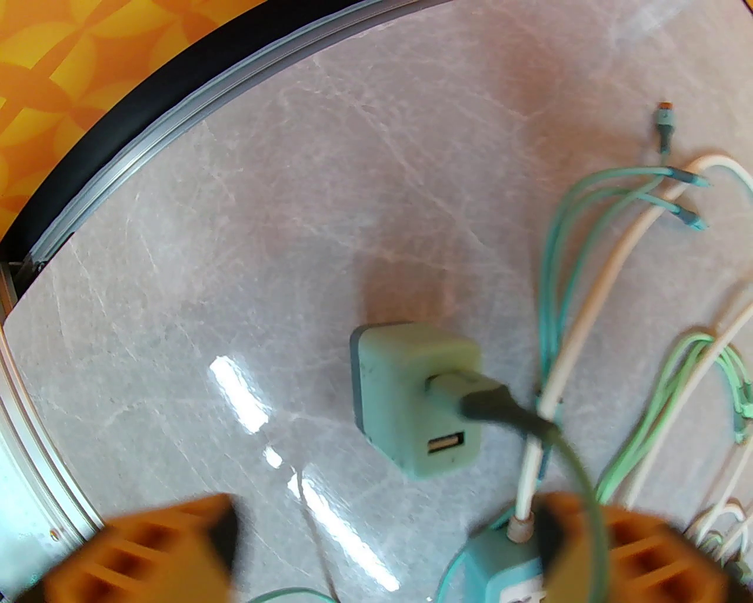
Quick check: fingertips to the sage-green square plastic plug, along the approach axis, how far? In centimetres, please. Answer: For the fingertips to be even with the sage-green square plastic plug, the arm must advance 2 cm.
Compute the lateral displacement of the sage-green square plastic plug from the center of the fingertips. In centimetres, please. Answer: The left-right offset of the sage-green square plastic plug with respect to the end effector is 2 cm to the right.
